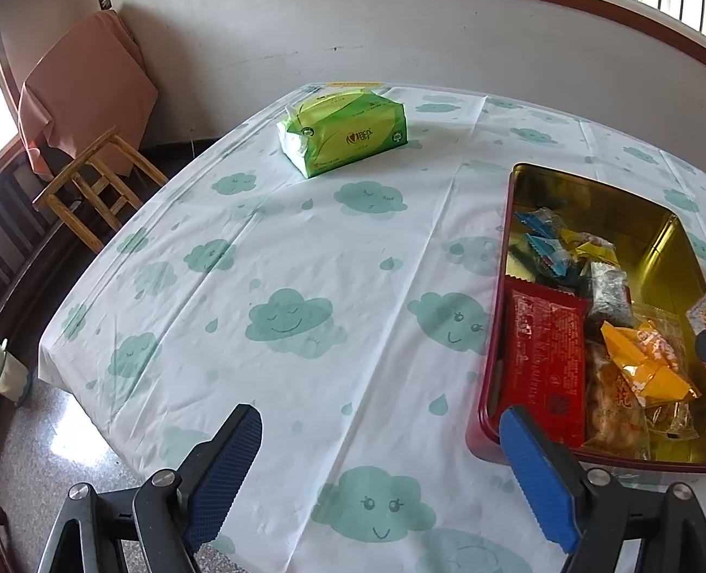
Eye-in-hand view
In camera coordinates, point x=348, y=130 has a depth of 13.6 inches.
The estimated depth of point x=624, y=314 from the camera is 6.6 inches.
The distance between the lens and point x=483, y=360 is 7.9 inches.
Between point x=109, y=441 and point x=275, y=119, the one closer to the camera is point x=109, y=441.
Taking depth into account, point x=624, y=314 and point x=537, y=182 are 5.7 inches apart.
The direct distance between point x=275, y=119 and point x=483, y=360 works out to 20.5 inches.
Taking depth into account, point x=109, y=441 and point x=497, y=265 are 13.8 inches apart.
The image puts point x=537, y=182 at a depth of 10.2 inches.
